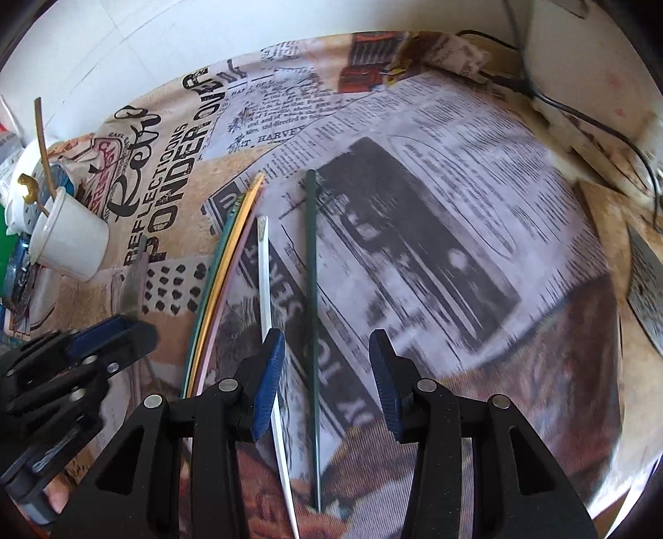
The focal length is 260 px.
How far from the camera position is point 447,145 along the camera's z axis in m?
0.173

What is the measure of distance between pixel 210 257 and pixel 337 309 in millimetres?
104

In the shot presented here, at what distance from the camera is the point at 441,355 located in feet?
0.421

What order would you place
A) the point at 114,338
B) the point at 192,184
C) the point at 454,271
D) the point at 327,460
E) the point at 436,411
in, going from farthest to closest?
1. the point at 192,184
2. the point at 454,271
3. the point at 327,460
4. the point at 114,338
5. the point at 436,411

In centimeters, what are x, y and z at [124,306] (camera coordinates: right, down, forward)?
(-18.6, 3.0, 18.5)

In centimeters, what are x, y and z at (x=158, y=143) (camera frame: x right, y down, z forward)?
(-23.3, -18.3, 27.0)

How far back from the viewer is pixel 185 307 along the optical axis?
170mm

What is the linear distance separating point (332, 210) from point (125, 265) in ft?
0.695

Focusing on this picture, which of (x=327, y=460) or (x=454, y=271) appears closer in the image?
(x=327, y=460)

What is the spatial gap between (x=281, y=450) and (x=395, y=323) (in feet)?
0.332

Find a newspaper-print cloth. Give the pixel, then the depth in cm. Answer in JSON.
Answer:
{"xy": [414, 187], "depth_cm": 16.5}

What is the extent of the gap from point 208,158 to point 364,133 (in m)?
0.156

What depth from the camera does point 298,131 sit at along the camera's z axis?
0.686 feet

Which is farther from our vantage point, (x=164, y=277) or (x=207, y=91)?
(x=207, y=91)

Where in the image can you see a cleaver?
(649, 290)

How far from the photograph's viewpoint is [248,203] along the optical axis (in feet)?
0.599

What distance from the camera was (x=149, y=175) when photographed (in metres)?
0.244

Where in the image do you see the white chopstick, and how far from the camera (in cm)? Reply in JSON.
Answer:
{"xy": [265, 290], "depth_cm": 15.8}

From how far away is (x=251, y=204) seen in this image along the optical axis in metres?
0.184

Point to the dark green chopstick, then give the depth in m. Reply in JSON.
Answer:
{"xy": [312, 311], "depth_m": 0.150}

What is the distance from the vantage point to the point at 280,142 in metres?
0.209
